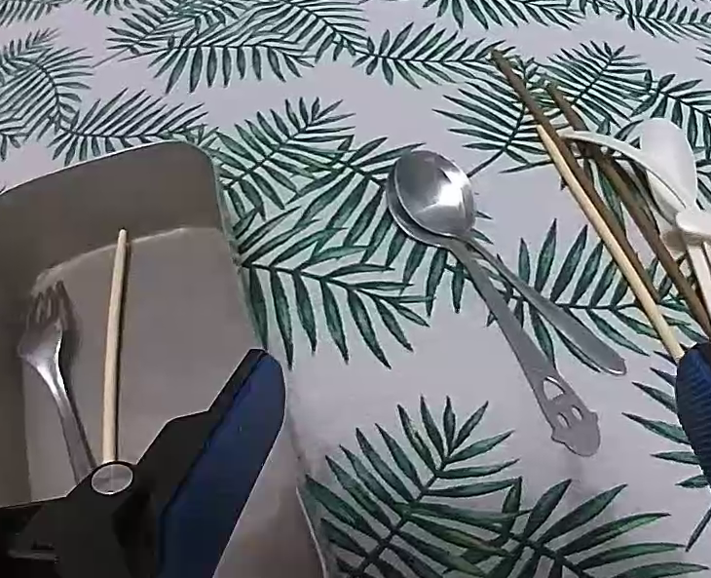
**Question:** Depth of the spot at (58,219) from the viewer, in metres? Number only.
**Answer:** 0.267

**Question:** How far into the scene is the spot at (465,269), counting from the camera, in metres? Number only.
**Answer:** 0.272

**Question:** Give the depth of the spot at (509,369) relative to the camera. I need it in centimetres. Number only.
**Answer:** 24.1

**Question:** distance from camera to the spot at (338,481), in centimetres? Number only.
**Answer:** 22.0

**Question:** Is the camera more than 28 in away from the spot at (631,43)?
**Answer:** Nope.

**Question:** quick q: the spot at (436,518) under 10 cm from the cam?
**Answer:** Nope.

